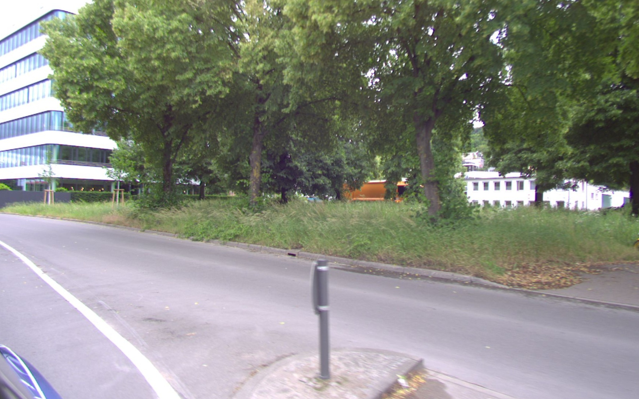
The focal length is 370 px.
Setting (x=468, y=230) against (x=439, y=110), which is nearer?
(x=468, y=230)

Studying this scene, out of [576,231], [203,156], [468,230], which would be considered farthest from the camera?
[203,156]

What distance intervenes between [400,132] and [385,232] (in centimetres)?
351

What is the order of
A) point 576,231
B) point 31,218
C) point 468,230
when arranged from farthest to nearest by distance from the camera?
1. point 31,218
2. point 576,231
3. point 468,230

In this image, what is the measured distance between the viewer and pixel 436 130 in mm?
10097

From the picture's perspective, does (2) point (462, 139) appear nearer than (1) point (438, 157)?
No

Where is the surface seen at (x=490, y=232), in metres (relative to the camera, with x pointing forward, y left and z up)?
(8.58, -3.99, -0.75)

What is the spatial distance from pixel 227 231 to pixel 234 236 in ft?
4.60

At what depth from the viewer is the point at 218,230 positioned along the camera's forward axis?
46.2 feet

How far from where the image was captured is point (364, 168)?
27951mm

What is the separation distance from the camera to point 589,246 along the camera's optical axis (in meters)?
9.23

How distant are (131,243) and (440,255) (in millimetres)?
11355

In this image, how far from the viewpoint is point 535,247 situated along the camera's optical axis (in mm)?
8659

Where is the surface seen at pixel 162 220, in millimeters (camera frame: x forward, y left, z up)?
(17820, 7600, -998)

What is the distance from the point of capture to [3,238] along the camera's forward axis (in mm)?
15428

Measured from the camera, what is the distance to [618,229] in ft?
36.8

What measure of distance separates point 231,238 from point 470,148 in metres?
8.54

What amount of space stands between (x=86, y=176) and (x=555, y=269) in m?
46.5

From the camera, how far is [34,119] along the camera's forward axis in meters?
43.3

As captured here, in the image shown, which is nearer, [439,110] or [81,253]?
[439,110]

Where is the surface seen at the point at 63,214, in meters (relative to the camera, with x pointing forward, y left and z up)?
(25.50, 17.68, -1.00)

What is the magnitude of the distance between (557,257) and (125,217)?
18597 mm

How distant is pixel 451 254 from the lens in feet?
25.9
